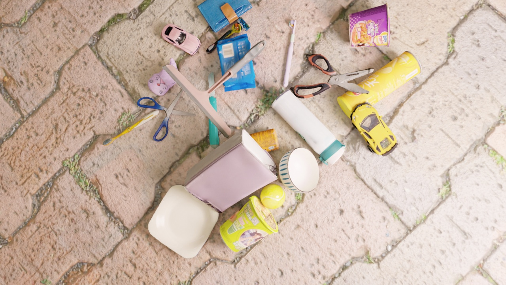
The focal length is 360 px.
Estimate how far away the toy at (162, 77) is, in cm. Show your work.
Edges: (150, 89), (176, 65)
Real size across the view ~ 10.4 cm
Apparent size = sqrt((176 - 150)**2 + (89 - 65)**2) = 35 px
Distance = focal length * real size / apparent size = 360 * 10.4 / 35 = 107.0 cm
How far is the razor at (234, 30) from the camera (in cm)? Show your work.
Edges: (208, 53), (243, 20)
Real size across the view ~ 13.9 cm
Apparent size = sqrt((243 - 208)**2 + (53 - 20)**2) = 48 px
Distance = focal length * real size / apparent size = 360 * 13.9 / 48 = 104.2 cm
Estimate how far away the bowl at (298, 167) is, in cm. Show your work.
Edges: (298, 147), (298, 192)
Real size across the view ~ 11.7 cm
Apparent size = 192 - 147 = 45 px
Distance = focal length * real size / apparent size = 360 * 11.7 / 45 = 93.6 cm
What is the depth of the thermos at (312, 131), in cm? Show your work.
Edges: (278, 96), (339, 159)
Real size across the view ~ 23.0 cm
Apparent size = sqrt((339 - 278)**2 + (159 - 96)**2) = 88 px
Distance = focal length * real size / apparent size = 360 * 23.0 / 88 = 94.1 cm
